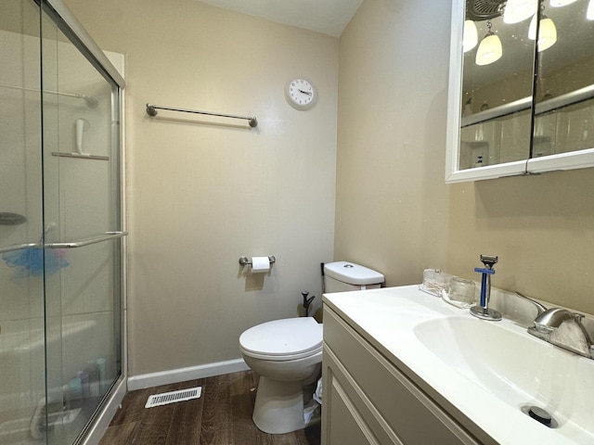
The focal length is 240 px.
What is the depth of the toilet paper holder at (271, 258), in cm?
166.1
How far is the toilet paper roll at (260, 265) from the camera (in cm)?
162.3
